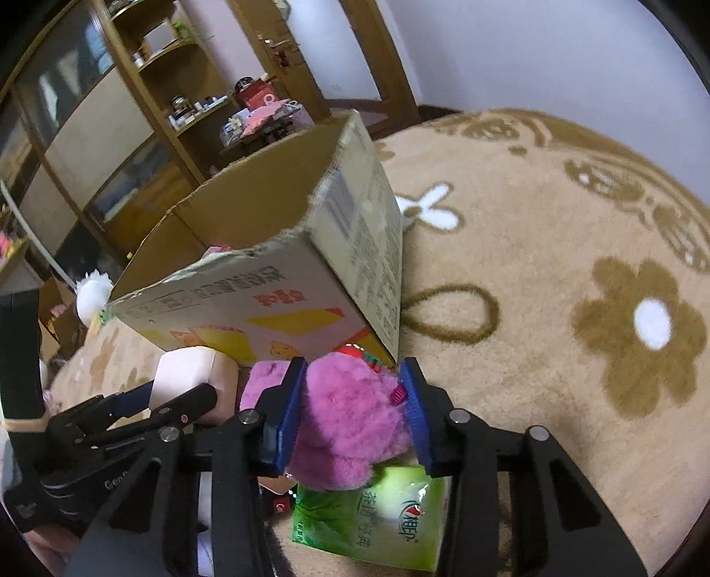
Question: What distance is pixel column 416, row 114 from the camera at?
a. 124.0 cm b. 176.5 cm c. 251.1 cm
Answer: b.

Question: Give me the range from the camera to pixel column 357, row 253.
a. 21.3 cm b. 12.2 cm
Answer: b.

Question: Tell which is farther away: pixel column 494, row 179 or pixel column 214, row 170.
a. pixel column 214, row 170 b. pixel column 494, row 179
Answer: a.

Question: Compute the norm of the vector from pixel column 357, row 253 to pixel column 273, row 250.
a. 4.3 cm b. 0.9 cm c. 2.0 cm
Answer: a.

